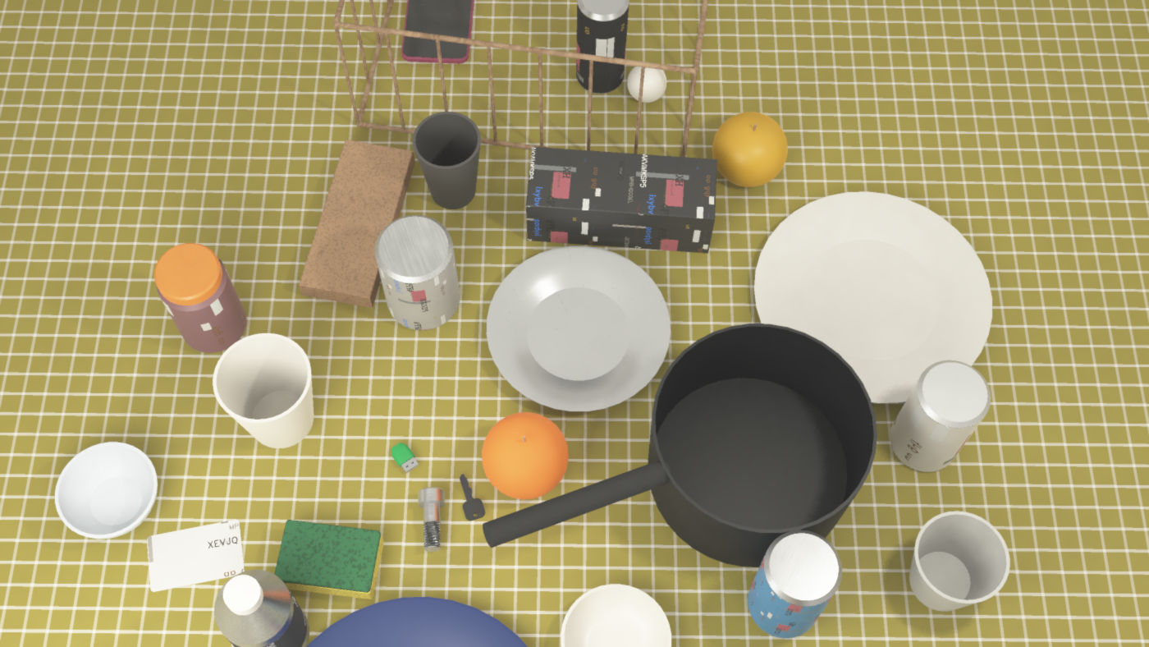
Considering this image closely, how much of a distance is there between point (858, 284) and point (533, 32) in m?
0.464

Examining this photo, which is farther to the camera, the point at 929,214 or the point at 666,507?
the point at 929,214

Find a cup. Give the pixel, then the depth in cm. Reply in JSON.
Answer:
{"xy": [446, 149], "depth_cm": 144.8}

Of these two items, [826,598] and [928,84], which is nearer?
[826,598]

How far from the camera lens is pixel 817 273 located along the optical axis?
56.23 inches

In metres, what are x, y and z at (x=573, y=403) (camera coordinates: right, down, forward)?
(-0.001, 0.078, 1.348)

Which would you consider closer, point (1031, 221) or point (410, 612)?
point (410, 612)

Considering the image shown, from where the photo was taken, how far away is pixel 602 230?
1.415 meters

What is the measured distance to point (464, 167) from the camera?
138.0 cm

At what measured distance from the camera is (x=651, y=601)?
49.41 inches

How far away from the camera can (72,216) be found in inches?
57.27

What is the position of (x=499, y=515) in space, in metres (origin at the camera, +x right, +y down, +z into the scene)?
(-0.071, 0.181, 1.316)

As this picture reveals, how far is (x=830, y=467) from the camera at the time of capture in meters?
1.336

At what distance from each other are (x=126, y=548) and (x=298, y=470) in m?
0.171

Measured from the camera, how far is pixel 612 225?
4.608ft

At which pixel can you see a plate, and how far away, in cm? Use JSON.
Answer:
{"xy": [578, 328], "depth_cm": 139.8}

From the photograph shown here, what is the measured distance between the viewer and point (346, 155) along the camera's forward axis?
1.463 m

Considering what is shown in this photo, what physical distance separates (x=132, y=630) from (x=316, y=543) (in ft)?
0.602

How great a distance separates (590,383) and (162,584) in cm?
44.3
